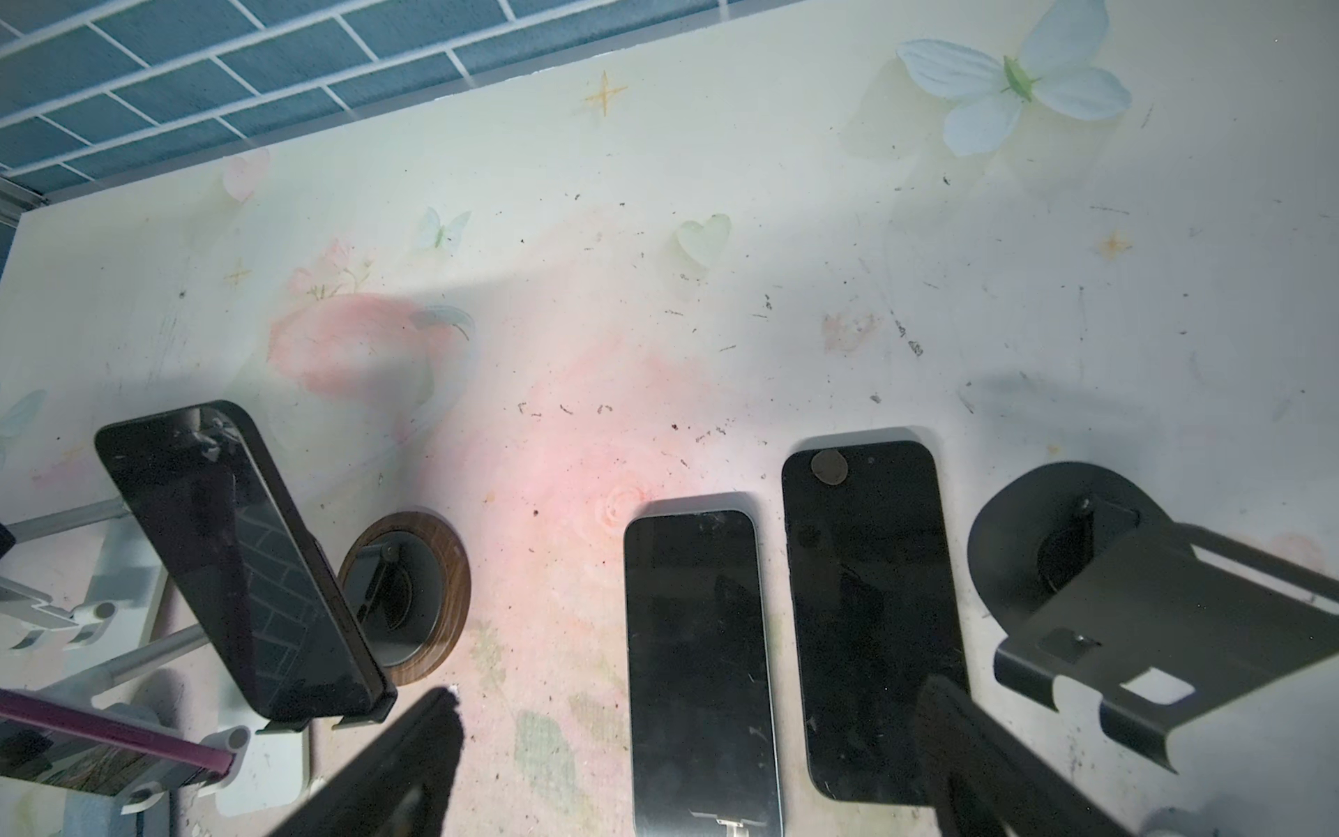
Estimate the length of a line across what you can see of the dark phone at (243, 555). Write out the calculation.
Actual size ≈ 14.5 cm
Endpoints: (160, 414), (338, 715)
Apparent size = √((338 − 160)² + (715 − 414)²) = 350 px
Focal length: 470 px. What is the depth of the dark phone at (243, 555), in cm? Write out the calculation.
Distance from the camera = focal length × actual size ÷ apparent size = 470 × 14.5 ÷ 350 = 19.5 cm
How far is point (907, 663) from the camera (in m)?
0.213
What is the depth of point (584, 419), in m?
0.284
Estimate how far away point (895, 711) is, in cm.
21.1
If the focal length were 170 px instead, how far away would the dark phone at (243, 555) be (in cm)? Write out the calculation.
Distance from the camera = focal length × actual size ÷ apparent size = 170 × 14.5 ÷ 350 = 7.0 cm
